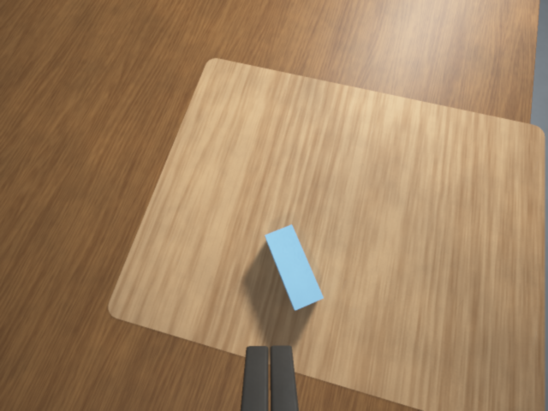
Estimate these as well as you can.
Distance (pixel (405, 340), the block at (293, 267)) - 12.1 centimetres.
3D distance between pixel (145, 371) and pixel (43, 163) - 24.2 centimetres.
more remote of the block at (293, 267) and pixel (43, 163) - Pixel (43, 163).
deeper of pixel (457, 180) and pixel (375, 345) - Pixel (457, 180).
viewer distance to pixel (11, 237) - 28.9 centimetres.
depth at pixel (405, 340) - 25.7 centimetres.
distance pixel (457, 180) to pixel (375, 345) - 18.7 centimetres.
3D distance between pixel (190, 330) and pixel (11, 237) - 20.6 centimetres.
